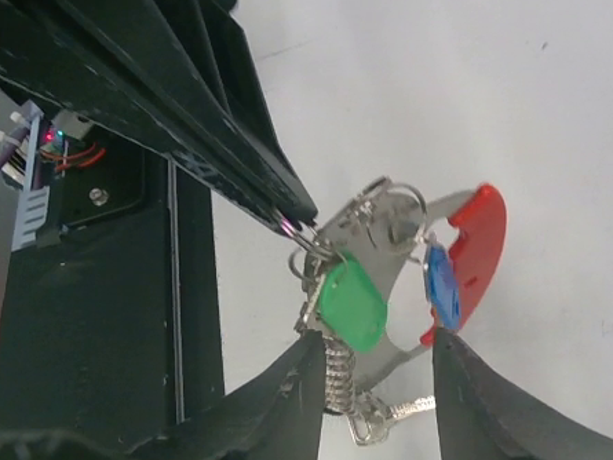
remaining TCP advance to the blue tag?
3.9 cm
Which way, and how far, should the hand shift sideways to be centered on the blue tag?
1.9 cm right
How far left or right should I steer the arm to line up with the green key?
0.8 cm left
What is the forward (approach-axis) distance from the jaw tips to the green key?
1.8 cm
